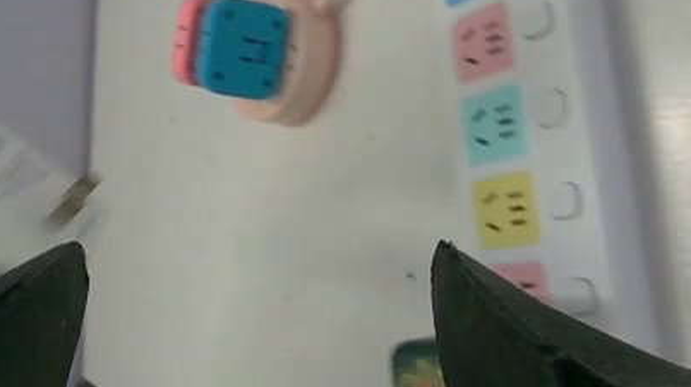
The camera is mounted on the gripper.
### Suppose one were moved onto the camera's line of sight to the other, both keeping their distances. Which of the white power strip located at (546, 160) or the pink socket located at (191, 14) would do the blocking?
the white power strip

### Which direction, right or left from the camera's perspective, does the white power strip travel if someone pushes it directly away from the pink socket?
right

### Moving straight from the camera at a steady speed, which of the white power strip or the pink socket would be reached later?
the pink socket

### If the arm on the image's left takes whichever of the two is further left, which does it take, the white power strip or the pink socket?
the pink socket

